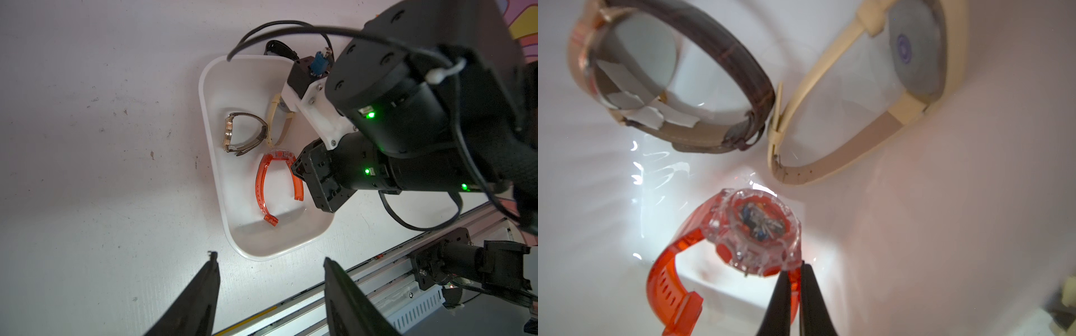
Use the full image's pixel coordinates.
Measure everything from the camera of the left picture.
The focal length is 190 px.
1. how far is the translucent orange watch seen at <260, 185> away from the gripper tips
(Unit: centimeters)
Roughly 18.8 cm
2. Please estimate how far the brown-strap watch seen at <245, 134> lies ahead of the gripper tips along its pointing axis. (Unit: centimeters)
Roughly 22.5 cm
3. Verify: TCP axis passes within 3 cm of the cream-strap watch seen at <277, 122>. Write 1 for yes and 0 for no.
1
